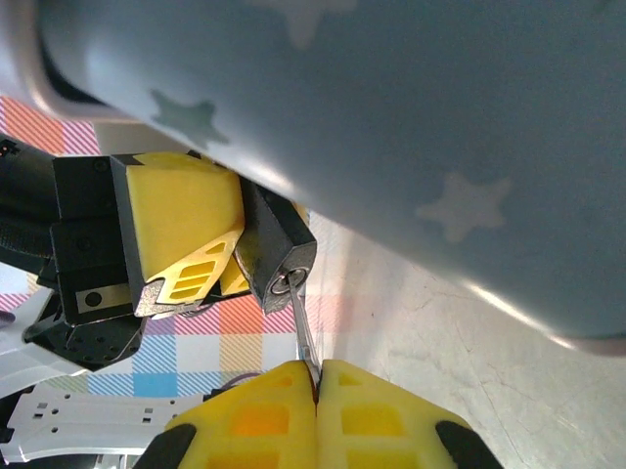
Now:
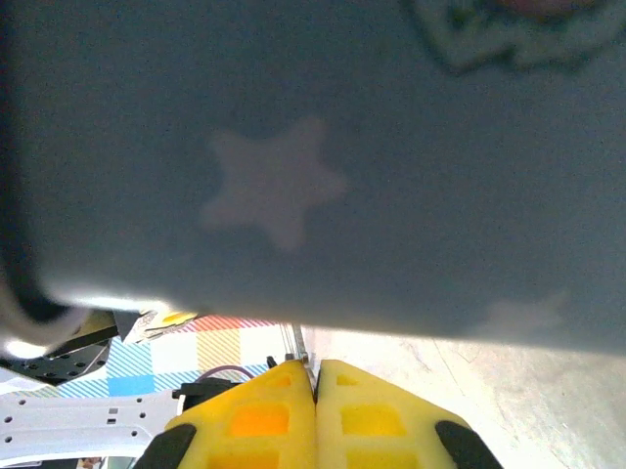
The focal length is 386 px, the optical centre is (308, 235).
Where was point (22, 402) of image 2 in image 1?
[68, 396]
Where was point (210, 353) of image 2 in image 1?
[232, 355]
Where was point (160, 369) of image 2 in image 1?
[184, 368]
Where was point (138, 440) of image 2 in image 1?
hidden
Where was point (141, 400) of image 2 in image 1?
[174, 402]
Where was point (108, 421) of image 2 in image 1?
[143, 420]
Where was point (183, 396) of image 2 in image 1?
hidden
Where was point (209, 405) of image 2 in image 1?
on the gripper
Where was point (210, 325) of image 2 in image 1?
[234, 329]
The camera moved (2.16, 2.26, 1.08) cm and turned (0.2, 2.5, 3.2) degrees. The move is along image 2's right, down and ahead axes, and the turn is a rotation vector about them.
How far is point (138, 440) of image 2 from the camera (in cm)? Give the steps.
Match in image 1: hidden, so can't triangulate
Estimated depth ≈ 40.7 cm
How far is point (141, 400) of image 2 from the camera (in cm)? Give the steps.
Match in image 1: (174, 402)
Lens distortion: small
Corrected for the turn = (174, 402) rotated by (-0.2, -2.5, -3.2) degrees = (164, 414)
Disparity in x = 164 - 141 = 23 px
Pixels from centre = 164 - 308 = -144 px
Depth = (focal length * move right - pixels from centre * move ahead) / disparity = (386 * 2.16 - (-144) * 1.08) / 23 = (833.76 - (-155.52)) / 23 = 989.28 / 23 = 43.0 cm
